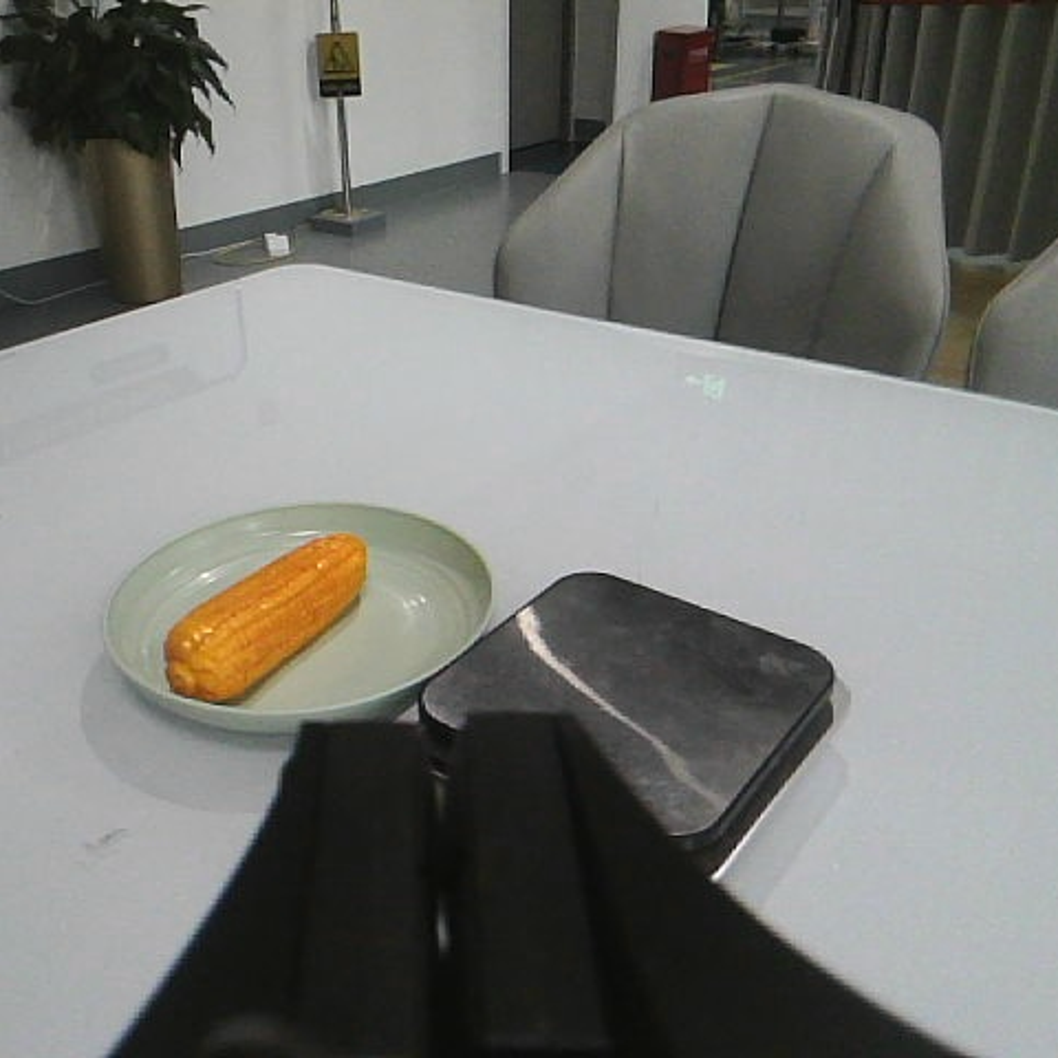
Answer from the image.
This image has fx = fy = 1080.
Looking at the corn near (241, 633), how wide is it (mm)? Close to 45 millimetres.
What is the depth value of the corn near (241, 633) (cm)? I'd estimate 50.0 centimetres.
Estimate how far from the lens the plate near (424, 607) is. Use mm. 573 millimetres, roughly.
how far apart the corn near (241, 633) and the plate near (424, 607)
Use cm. Approximately 11.3 centimetres.
